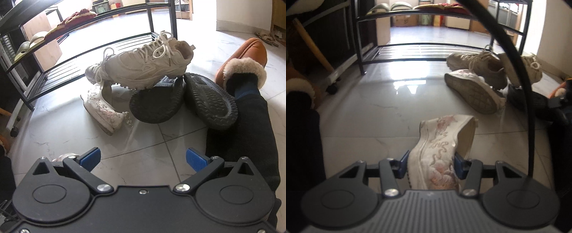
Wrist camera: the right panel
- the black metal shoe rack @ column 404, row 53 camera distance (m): 0.70
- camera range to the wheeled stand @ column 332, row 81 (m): 0.37
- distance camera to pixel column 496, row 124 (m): 0.33
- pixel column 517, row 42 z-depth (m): 1.05
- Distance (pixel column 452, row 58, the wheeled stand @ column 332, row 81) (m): 0.46
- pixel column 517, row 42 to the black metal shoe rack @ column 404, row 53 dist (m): 1.29
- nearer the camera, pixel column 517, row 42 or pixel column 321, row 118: pixel column 321, row 118
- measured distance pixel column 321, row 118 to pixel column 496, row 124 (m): 0.53
